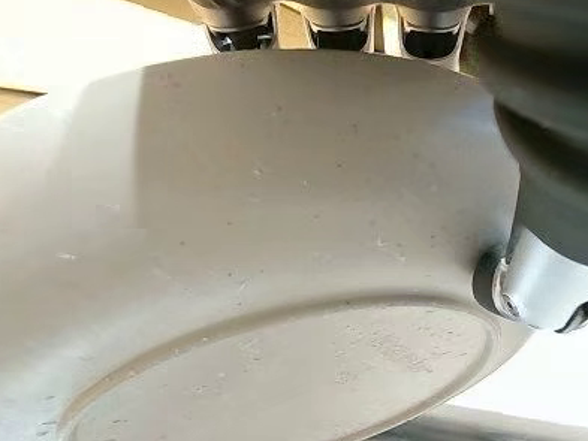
Q: camera to the point at (371, 398) longer than camera to the point at (237, 48)?
Options: Yes | No
A: Yes
Q: Camera-to-point at (124, 126) range?
Options: 85 millimeters | 144 millimeters
A: 85 millimeters
Q: depth of the point at (276, 198)
Options: 46 millimeters | 168 millimeters | 88 millimeters | 24 millimeters
A: 88 millimeters
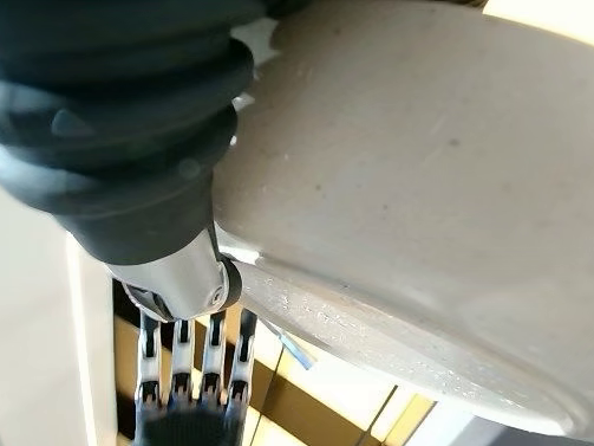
Q: Camera-to-point at (507, 252) range?
Options: 41 millimeters | 86 millimeters | 20 millimeters
A: 86 millimeters
Q: depth of the point at (528, 292)
Options: 135 millimeters | 87 millimeters
A: 87 millimeters
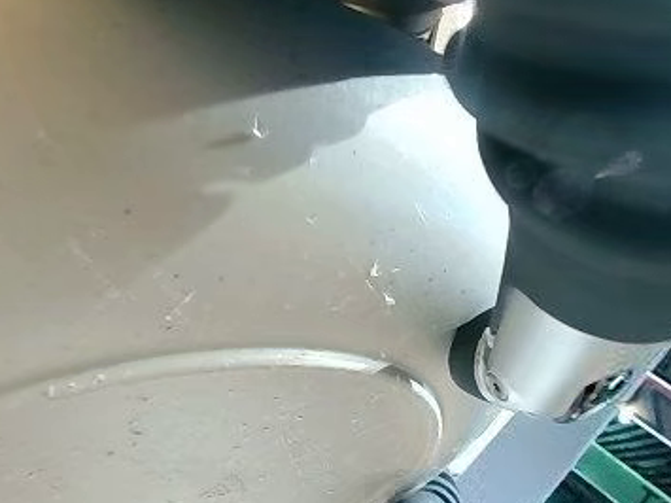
Q: Camera-to-point at (19, 116) range?
Options: 130 millimeters | 70 millimeters | 38 millimeters | 240 millimeters
A: 70 millimeters
Q: depth of the point at (482, 364)
Options: 59 millimeters | 106 millimeters
A: 106 millimeters
